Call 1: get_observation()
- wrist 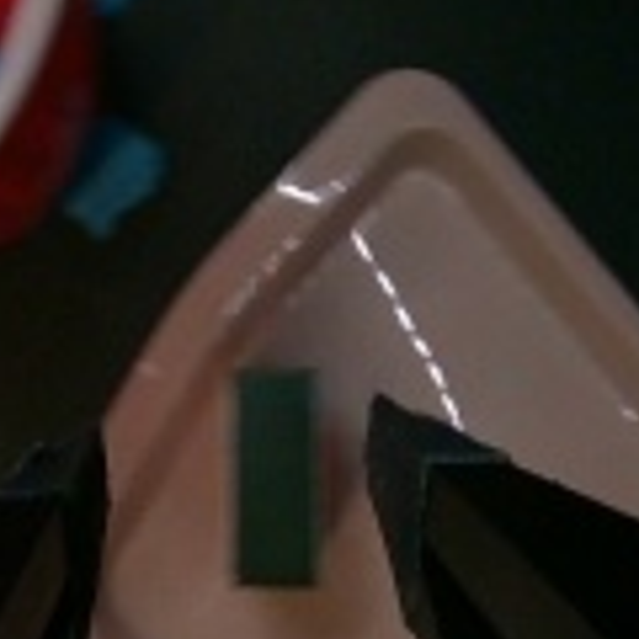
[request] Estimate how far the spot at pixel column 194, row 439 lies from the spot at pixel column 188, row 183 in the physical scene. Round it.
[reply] 5cm
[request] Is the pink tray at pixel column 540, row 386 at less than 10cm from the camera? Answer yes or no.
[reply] No
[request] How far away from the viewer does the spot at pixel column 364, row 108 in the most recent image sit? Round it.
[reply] 21cm
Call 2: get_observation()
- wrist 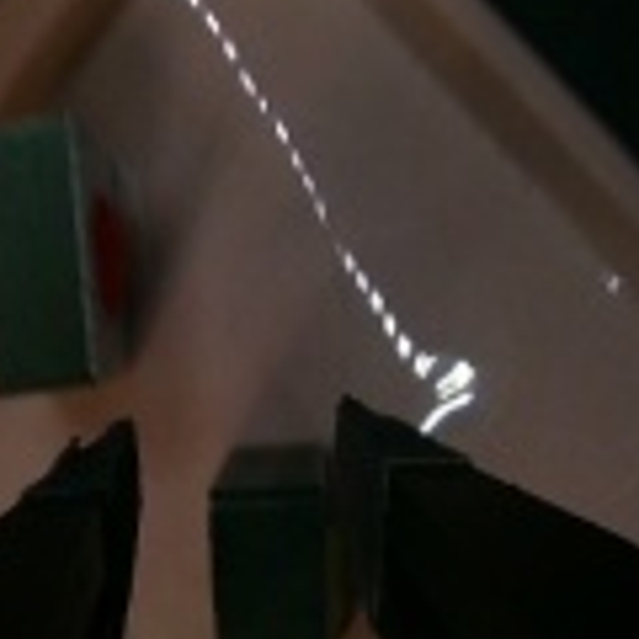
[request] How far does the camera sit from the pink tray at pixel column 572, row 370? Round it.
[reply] 18cm
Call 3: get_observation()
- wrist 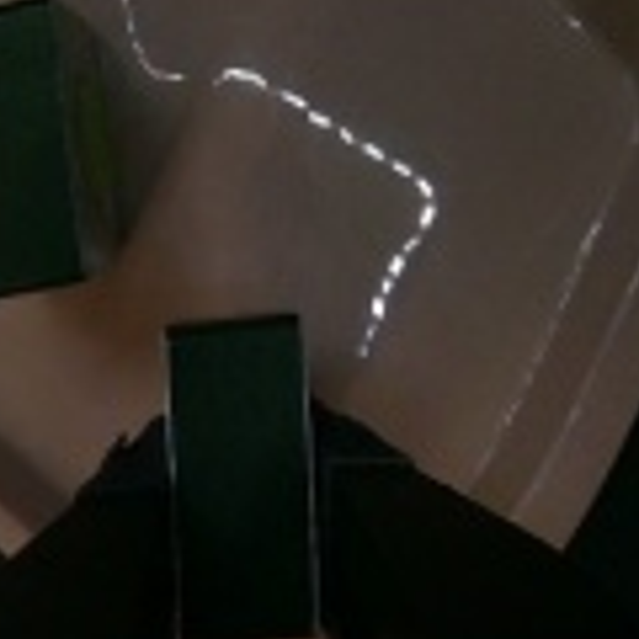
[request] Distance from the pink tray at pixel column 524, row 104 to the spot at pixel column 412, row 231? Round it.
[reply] 3cm
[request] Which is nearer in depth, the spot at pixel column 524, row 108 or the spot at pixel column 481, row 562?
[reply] The spot at pixel column 481, row 562
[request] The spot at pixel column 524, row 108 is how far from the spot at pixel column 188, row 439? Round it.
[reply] 11cm
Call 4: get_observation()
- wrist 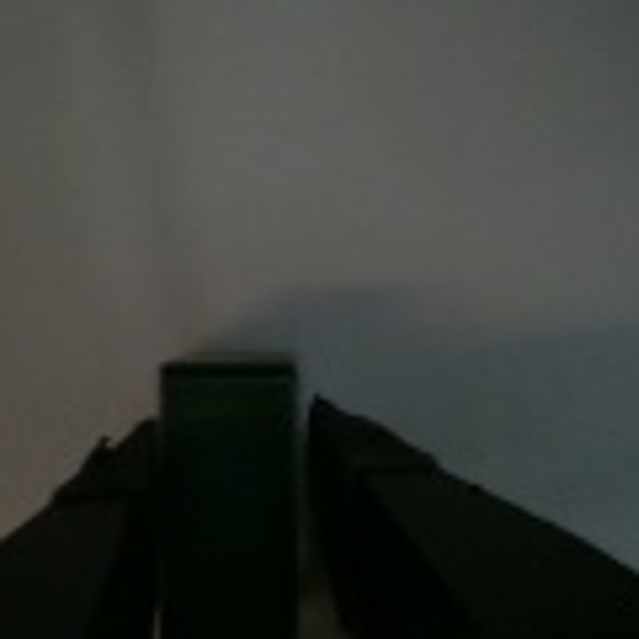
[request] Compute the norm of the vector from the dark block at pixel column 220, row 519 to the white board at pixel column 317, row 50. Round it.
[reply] 7cm
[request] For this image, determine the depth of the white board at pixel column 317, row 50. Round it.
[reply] 16cm
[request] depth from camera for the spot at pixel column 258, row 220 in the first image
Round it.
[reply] 21cm
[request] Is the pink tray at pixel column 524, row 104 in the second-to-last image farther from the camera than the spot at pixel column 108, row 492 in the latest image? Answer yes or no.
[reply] Yes
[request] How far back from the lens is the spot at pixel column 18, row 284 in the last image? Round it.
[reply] 16cm
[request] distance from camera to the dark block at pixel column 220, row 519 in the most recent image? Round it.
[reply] 12cm
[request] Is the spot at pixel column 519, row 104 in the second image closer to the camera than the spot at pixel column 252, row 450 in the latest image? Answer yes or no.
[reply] No
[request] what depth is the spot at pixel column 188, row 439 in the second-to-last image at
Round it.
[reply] 10cm
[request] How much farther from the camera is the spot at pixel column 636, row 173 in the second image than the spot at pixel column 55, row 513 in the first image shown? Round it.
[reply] 7cm
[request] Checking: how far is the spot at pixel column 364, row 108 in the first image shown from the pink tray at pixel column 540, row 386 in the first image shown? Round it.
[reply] 7cm
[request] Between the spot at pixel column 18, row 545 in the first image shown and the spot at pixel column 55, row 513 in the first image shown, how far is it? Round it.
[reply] 1cm
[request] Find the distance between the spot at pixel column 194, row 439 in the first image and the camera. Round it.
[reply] 21cm
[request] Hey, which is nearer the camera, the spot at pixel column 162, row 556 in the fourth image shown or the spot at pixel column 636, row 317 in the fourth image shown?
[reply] The spot at pixel column 162, row 556 in the fourth image shown
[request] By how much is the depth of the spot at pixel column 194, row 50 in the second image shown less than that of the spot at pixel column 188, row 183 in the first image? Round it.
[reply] 4cm
